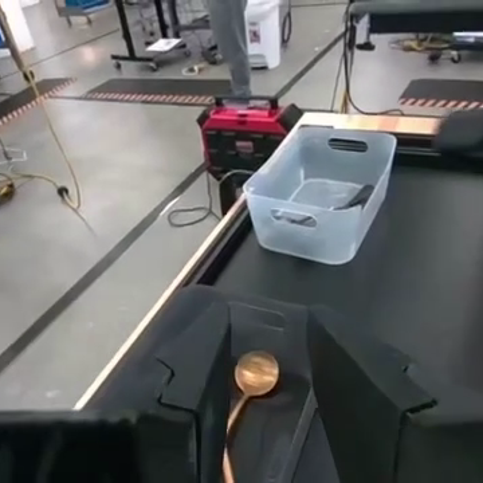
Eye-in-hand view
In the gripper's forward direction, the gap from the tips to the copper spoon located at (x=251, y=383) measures 0.212 meters.
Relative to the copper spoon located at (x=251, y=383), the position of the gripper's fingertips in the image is higher.
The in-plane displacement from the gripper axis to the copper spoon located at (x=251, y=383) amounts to 0.007 meters to the right and 0.182 meters down.
